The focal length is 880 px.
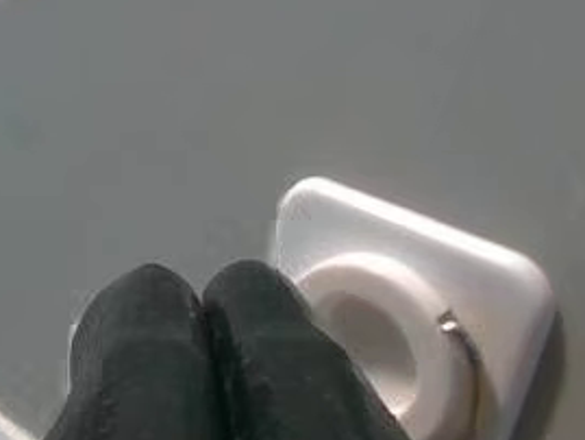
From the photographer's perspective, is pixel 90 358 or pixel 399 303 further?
pixel 399 303

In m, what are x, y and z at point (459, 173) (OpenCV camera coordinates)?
(0.021, -0.006, 0.120)

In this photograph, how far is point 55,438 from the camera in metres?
0.06

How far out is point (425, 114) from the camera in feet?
0.40

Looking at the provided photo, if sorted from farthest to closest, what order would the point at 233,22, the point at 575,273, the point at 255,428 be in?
1. the point at 233,22
2. the point at 575,273
3. the point at 255,428

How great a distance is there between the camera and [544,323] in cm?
11.7

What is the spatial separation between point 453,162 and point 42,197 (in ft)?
0.30

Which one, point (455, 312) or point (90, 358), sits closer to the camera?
point (90, 358)

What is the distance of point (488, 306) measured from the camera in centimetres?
12.1

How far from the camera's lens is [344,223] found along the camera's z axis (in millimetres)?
131

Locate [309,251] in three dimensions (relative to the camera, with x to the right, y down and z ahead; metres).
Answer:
(0.002, 0.005, 0.135)

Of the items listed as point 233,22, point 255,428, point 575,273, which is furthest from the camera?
point 233,22

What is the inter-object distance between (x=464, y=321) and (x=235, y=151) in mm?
45

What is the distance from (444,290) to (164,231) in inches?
2.14

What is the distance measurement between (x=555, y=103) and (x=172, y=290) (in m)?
0.05

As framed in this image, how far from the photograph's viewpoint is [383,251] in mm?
128

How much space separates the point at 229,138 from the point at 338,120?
2.1 centimetres

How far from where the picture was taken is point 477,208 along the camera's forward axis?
120 millimetres

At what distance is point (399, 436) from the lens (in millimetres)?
70

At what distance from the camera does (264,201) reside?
14.1 centimetres

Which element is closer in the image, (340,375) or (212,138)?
(340,375)

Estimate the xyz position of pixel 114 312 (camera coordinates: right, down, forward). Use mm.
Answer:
(-16, 9, 79)
